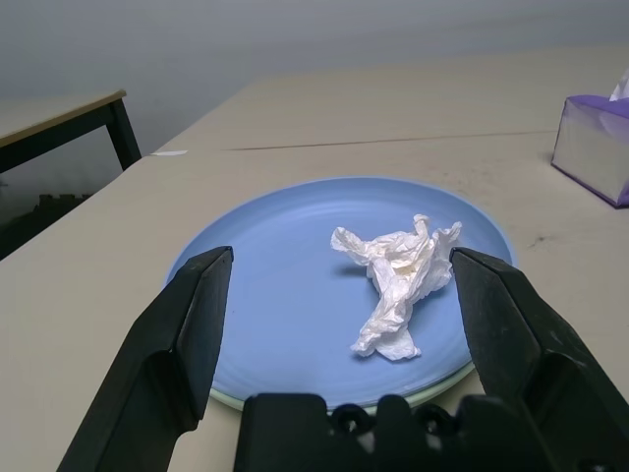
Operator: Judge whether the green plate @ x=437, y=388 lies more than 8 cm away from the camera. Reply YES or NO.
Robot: YES.
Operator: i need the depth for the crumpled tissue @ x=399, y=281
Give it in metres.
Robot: 0.173
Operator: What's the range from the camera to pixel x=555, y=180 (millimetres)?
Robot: 327
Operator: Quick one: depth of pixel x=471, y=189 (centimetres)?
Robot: 33.1
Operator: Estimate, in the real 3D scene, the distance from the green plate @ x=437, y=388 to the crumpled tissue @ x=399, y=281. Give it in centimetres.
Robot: 4.9
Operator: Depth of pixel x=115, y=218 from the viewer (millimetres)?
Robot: 364
